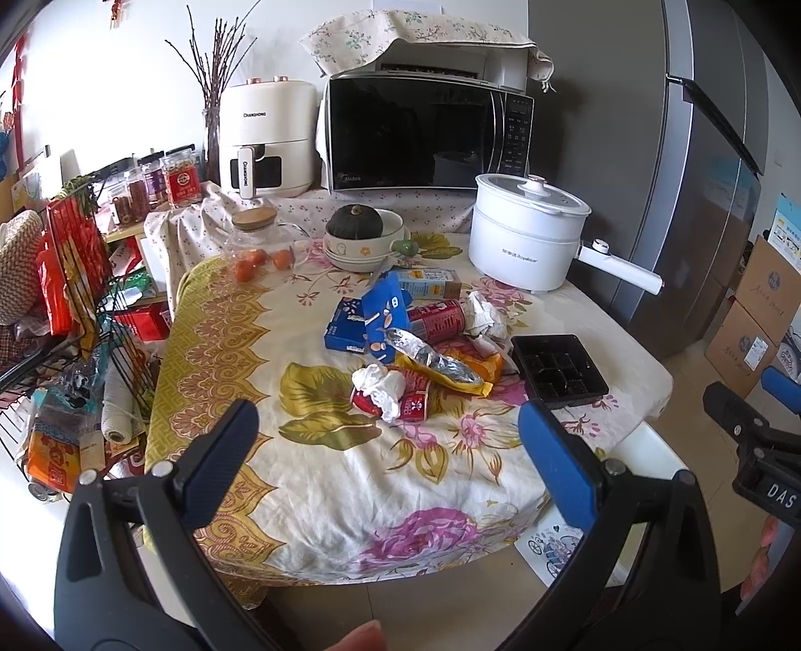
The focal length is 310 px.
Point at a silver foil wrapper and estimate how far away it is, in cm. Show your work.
Location: (404, 342)
Opposite edges: (385, 331), (479, 385)
Apparent size = sqrt((479 - 385)**2 + (385 - 331)**2) = 108 px
Physical size ~ 11.5 cm
Depth = focal length * physical size / apparent size = 310 * 11.5 / 108 = 33.0 cm
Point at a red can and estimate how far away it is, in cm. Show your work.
Location: (438, 322)
Opposite edges: (432, 304), (441, 341)
Apparent size = sqrt((441 - 432)**2 + (341 - 304)**2) = 38 px
Physical size ~ 5.0 cm
Depth = focal length * physical size / apparent size = 310 * 5.0 / 38 = 40.8 cm
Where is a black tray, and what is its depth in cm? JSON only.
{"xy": [560, 374], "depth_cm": 34.3}
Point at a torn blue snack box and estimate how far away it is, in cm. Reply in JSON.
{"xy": [382, 304], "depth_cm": 39.9}
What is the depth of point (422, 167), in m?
0.592
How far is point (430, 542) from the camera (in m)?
0.240
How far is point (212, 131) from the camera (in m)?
0.621
